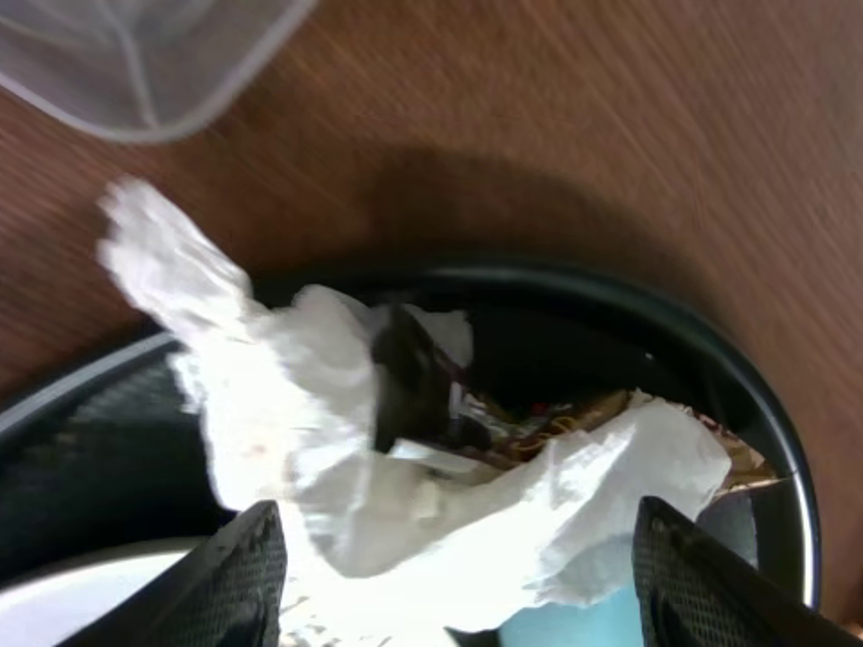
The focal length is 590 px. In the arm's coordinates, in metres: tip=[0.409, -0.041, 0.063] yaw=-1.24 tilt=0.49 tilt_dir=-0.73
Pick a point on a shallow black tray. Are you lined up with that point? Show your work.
Shallow black tray: pixel (72, 478)
Going straight down, the gripper lands at: (383, 439)
Gap right in the picture ≈ -0.064 m
Gap up in the picture ≈ -0.011 m
Picture right, in the arm's axes = (cos(yaw), sin(yaw)) = (cos(-1.24), sin(-1.24)) = (0.325, -0.946)
Picture up, in the arm's axes = (-sin(yaw), cos(yaw)) = (0.946, 0.325)
Move = gap right × picture right + gap up × picture up = -0.064 × (0.325, -0.946) + (-0.011) × (0.946, 0.325) = (-0.031, 0.057) m
Target = tip + move = (0.409, -0.041) + (-0.031, 0.057) = (0.378, 0.016) m
Distance to move = √((-0.031)² + 0.057²) = 0.065 m
Lined up (within 0.02 m)? 0.065 ≥ 0.02, so no
